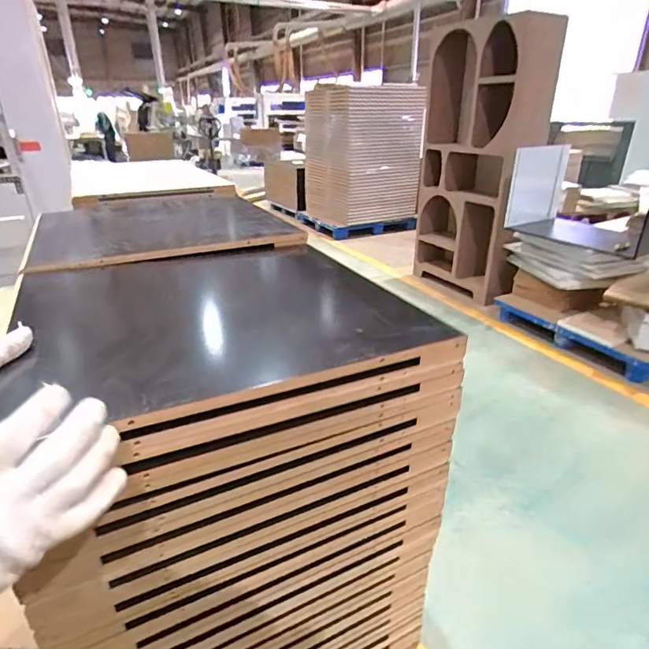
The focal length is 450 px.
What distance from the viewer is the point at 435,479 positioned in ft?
2.041

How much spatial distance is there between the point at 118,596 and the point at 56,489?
8.08 inches

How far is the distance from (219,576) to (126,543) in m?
0.129

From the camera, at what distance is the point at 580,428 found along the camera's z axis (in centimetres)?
198.5

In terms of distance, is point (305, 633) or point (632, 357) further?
point (632, 357)

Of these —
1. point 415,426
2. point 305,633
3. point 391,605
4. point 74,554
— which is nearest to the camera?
point 74,554

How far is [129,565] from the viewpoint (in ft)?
1.461

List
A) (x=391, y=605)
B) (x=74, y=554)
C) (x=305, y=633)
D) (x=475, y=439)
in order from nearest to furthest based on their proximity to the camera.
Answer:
1. (x=74, y=554)
2. (x=305, y=633)
3. (x=391, y=605)
4. (x=475, y=439)

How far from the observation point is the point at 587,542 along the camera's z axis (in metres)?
1.439

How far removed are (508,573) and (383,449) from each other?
3.799 feet

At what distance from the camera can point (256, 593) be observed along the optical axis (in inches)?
21.95

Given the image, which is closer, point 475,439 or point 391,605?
point 391,605

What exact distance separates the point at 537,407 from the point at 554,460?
343mm

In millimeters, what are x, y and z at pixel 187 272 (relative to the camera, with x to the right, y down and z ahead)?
(-227, -87, 750)

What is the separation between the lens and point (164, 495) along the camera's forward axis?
1.422ft

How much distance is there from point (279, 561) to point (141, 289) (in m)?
0.426

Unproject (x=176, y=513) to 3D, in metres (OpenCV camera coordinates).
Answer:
(-0.146, 0.187, 0.447)

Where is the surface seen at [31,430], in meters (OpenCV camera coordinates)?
(-0.206, 0.074, 0.317)

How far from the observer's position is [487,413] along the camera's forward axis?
2.067 metres

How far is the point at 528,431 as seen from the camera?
6.462ft

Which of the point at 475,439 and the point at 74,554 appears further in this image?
the point at 475,439

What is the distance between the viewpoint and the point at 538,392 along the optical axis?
7.283 feet

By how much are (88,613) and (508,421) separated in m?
1.910
